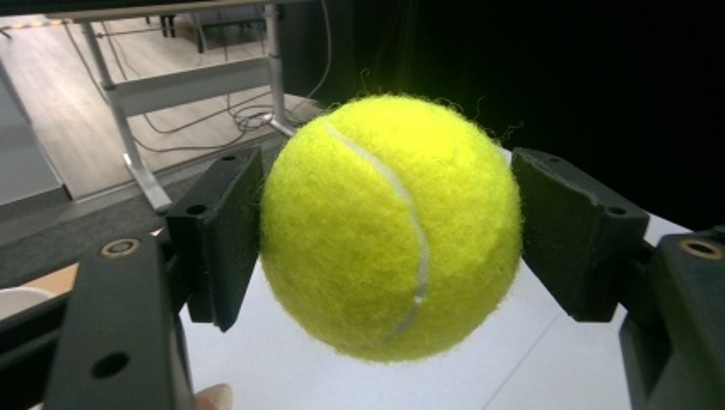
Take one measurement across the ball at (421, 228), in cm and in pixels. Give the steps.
True span ≈ 6.7 cm
Endpoints: (262, 228), (520, 228)
Span in pixels = 520 − 262 = 258 px
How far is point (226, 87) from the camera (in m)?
1.82
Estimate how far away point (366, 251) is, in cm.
8.1
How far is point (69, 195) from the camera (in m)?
1.52
